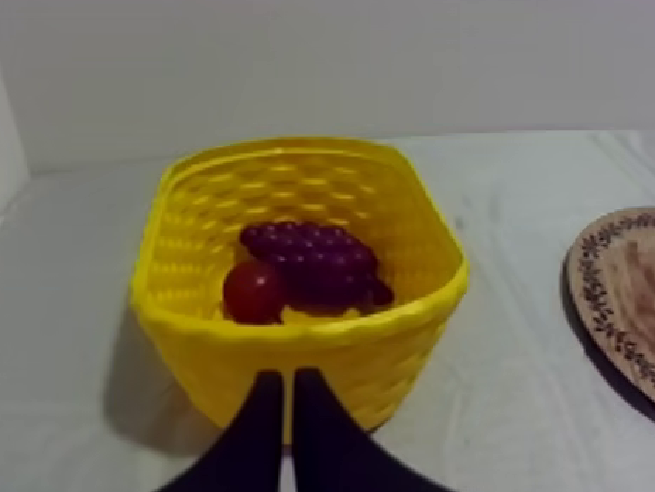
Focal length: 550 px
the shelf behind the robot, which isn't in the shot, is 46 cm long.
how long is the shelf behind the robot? the shelf behind the robot is 46 cm long.
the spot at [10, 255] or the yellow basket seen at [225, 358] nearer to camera Pretty sure it's the yellow basket seen at [225, 358].
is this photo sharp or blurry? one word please blurry
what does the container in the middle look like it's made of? it looks like it's made of molded plastic with a woven pattern.
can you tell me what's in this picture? a yellow basket holding a purple bunch of what looks like toy grapes and a round red item sits on a pale surface, with part of a patterned round plate-like thing off to the right and dark gripper fingers at the bottom.
